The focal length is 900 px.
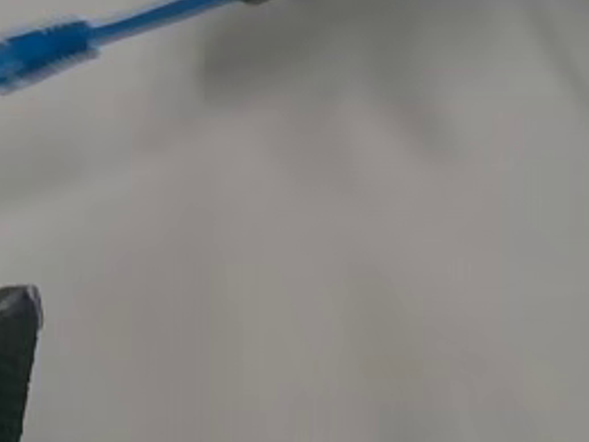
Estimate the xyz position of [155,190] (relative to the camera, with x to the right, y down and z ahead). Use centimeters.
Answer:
(-4.1, -0.9, 26.2)

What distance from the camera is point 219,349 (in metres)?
0.220

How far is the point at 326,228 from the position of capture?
25.3cm

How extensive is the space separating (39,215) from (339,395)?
0.103 metres

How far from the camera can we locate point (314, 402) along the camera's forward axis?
0.210 meters

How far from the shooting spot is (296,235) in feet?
0.823

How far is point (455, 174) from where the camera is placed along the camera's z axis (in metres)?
0.273

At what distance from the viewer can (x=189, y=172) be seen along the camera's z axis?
26.9 cm

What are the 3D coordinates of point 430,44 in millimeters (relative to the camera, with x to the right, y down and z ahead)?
(49, -63, 324)

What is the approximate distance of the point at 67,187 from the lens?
0.262 metres

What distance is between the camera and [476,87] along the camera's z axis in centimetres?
30.7

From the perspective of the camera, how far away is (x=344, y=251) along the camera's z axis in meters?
0.247

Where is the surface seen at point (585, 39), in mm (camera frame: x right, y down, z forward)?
(106, -66, 331)

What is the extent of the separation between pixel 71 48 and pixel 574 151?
0.156 m
